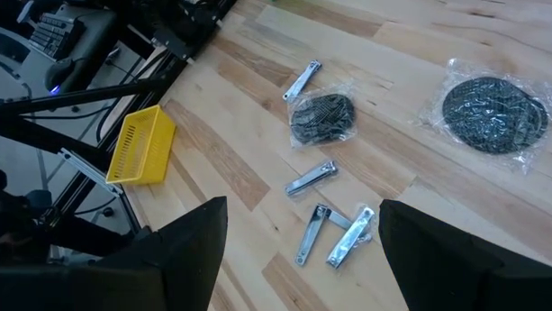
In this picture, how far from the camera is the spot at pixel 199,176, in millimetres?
516 mm

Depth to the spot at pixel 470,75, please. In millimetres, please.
341 mm

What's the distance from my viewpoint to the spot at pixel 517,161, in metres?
0.287 m

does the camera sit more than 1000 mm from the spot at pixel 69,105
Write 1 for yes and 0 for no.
0

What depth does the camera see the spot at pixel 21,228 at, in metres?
0.651 m

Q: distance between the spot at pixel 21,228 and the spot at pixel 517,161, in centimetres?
90.9 cm

